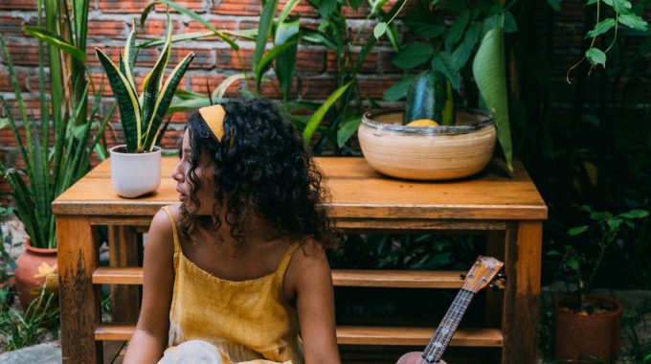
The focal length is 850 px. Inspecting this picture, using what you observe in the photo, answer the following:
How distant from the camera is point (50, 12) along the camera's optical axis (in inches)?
105

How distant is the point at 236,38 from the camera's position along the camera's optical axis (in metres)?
2.91

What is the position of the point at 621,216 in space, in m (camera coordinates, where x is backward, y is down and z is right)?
(-2.39, 0.10, 0.84)

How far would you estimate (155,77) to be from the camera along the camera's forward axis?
2.09m

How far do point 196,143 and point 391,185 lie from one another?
0.79 metres

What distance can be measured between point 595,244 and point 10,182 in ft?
6.08

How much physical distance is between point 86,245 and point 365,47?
38.0 inches

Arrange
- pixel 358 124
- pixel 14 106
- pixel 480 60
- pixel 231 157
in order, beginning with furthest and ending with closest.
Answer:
pixel 14 106, pixel 358 124, pixel 480 60, pixel 231 157

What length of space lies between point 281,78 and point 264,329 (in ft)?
3.51

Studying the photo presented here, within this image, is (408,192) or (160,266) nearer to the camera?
(160,266)

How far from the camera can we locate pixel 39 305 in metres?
2.55

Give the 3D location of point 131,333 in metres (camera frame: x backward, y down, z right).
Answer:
(-2.11, 0.38, -0.48)

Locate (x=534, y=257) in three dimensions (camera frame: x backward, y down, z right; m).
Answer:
(-2.01, 0.18, 0.50)

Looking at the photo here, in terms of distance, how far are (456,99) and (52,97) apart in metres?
1.26

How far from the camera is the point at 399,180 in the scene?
2219 mm

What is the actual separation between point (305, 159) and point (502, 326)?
2.55 ft

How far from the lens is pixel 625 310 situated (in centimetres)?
273

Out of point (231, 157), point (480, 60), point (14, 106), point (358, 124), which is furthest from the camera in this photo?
point (14, 106)

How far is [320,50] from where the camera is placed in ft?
9.53

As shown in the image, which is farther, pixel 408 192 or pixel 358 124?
pixel 358 124

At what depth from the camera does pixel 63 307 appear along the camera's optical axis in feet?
6.89

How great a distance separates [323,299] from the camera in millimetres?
1592

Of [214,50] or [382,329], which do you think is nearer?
[382,329]
